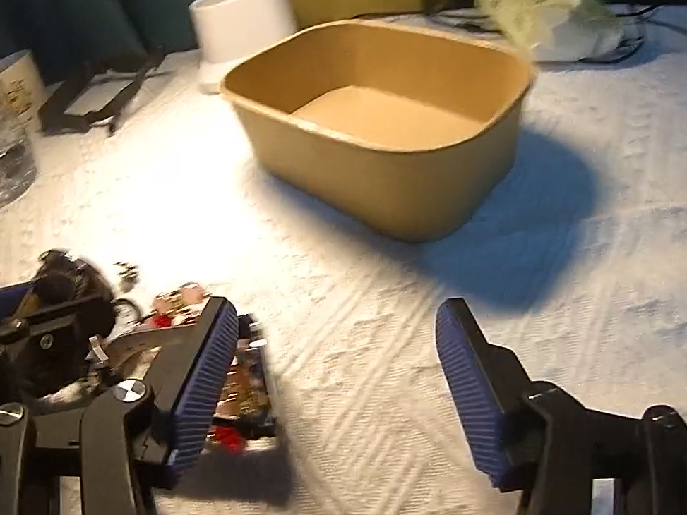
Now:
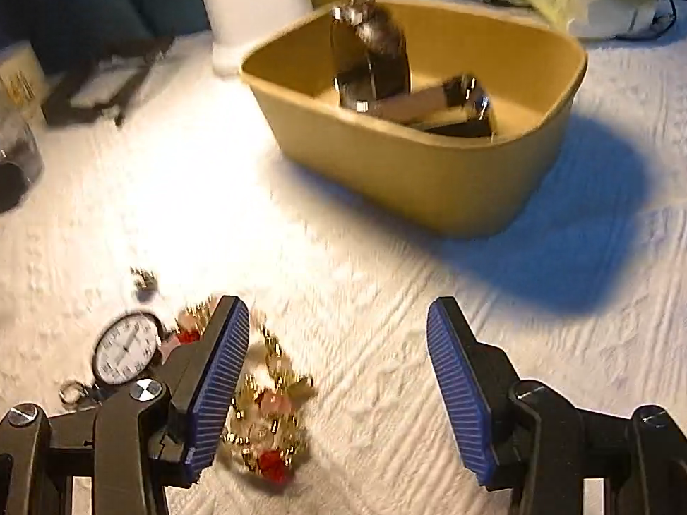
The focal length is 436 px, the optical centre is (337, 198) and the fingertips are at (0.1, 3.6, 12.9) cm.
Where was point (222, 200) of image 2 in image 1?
[201, 204]
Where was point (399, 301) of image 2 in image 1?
[351, 294]
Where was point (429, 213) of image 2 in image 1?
[383, 217]
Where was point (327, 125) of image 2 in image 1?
[298, 137]
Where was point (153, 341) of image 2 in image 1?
[131, 326]
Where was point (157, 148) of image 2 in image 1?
[144, 155]
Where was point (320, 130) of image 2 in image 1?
[293, 142]
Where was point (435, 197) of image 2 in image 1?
[389, 203]
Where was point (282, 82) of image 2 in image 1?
[260, 97]
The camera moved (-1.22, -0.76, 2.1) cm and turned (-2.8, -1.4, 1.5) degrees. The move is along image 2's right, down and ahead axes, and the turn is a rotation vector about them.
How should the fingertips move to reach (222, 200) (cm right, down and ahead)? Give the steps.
Match in image 1: (201, 204)
Lens distortion: small
Without the rotation = (201, 204) rotated by (2.8, 1.4, -1.5) degrees = (212, 186)
Disparity in y = 186 - 200 = -14 px
Pixels from centre = 186 - 198 = -12 px
Depth = (focal length · move down - pixels from centre · move ahead) / disparity = (436 · (-0.76) - (-12) · 2.1) / (-14) = (-331.36 - (-25.2)) / (-14) = -306.16 / (-14) = 21.9 cm
Right of the camera ≈ -6.0 cm
Down from the camera ≈ 0.1 cm
Offset = (right, down, depth) - fingertips = (-6.0, 0.1, 21.9) - (0.1, 3.6, 12.9) = (-6.1, -3.5, 9.0) cm
Between the fingers? no
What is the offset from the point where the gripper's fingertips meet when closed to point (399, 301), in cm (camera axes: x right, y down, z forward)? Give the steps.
Match in image 1: (351, 294)
Lens distortion: small
Without the rotation = (351, 294) rotated by (2.8, 1.4, -1.5) degrees = (364, 271)
Disparity in x = 364 - 399 = -35 px
Pixels from centre = 364 - 337 = 27 px
Depth = (focal length · move right - pixels from centre · move ahead) / disparity = (436 · (-1.22) - 27 · 2.1) / (-35) = (-531.92 - 56.7) / (-35) = -588.62 / (-35) = 16.8 cm
Right of the camera ≈ 2.5 cm
Down from the camera ≈ 4.1 cm
Offset = (right, down, depth) - fingertips = (2.5, 4.1, 16.8) - (0.1, 3.6, 12.9) = (2.4, 0.5, 3.9) cm
Between the fingers? no
